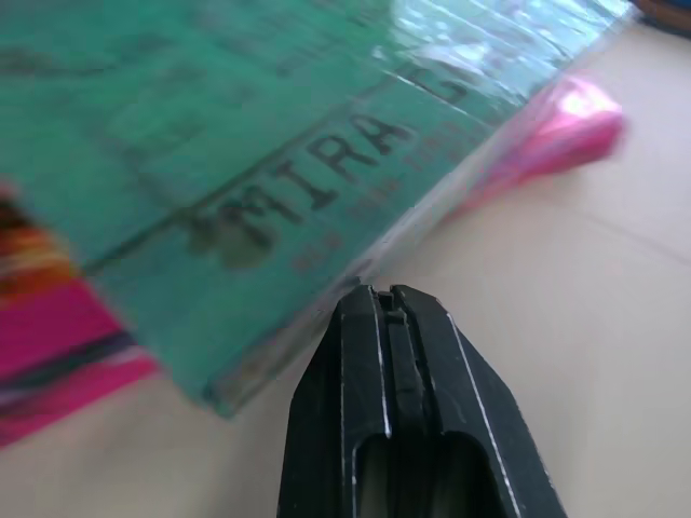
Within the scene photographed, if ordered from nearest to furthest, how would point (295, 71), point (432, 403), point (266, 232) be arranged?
point (432, 403), point (266, 232), point (295, 71)

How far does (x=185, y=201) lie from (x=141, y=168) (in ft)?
0.043

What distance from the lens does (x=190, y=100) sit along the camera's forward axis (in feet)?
0.326

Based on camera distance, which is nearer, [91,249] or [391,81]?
[91,249]

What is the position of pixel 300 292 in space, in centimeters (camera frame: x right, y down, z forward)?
(-0.7, 0.6, 7.7)

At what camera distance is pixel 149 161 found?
89 millimetres

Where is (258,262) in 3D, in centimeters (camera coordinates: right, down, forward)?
(-1.5, 0.1, 8.0)

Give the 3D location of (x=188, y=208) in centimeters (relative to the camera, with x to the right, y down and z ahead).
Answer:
(-3.0, -1.0, 8.4)

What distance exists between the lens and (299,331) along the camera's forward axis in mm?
82

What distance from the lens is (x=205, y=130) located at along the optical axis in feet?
0.312

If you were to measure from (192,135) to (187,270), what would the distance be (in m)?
0.034

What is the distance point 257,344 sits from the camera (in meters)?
0.072

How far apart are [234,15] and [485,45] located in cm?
7.2

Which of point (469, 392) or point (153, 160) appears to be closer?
point (469, 392)

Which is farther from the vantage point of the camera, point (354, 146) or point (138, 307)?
point (354, 146)

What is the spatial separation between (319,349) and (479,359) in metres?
0.027

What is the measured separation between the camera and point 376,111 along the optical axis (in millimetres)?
106

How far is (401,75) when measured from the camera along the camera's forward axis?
115 mm

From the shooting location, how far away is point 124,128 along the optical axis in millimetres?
93

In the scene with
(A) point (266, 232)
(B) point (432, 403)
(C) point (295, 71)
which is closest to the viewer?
(B) point (432, 403)

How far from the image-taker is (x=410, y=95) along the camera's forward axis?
11.1 cm
